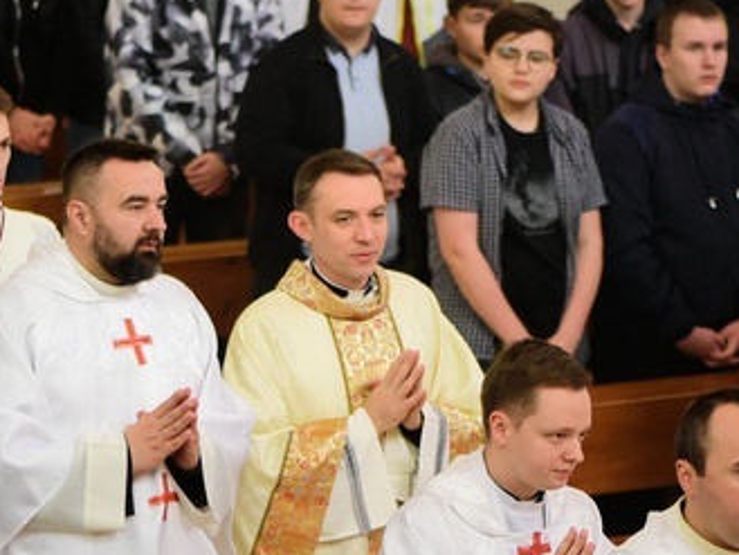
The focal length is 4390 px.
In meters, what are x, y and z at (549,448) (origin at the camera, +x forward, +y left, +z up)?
(9.11, -0.37, -0.35)

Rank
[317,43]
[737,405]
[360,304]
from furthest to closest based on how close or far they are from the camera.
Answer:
[317,43] > [360,304] > [737,405]

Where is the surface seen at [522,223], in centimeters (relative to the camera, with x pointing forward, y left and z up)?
(1253, -44, 15)

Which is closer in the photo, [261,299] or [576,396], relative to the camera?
[576,396]

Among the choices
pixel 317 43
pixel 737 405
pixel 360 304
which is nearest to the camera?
pixel 737 405

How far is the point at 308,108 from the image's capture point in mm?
12933

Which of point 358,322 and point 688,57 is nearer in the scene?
point 358,322

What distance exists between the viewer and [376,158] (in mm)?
12844

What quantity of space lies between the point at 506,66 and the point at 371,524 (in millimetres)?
2113

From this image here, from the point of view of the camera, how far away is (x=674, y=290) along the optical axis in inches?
515

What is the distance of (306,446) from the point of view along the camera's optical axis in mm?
10509

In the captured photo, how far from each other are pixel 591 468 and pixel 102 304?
268 centimetres

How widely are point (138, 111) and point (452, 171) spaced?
2356 mm

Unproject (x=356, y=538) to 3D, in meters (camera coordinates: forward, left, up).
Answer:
(10.67, 0.03, -0.63)

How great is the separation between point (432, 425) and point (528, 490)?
1.27 meters

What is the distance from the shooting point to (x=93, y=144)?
9.85 meters

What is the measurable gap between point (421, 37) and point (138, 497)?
18.4 ft

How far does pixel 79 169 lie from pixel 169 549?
0.92 metres

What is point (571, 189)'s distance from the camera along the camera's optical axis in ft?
41.3

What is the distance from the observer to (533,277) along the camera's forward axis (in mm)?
12633

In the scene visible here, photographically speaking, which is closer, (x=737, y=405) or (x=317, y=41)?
(x=737, y=405)

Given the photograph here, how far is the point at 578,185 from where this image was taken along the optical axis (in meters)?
12.6

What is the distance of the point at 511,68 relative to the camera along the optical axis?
1225 cm
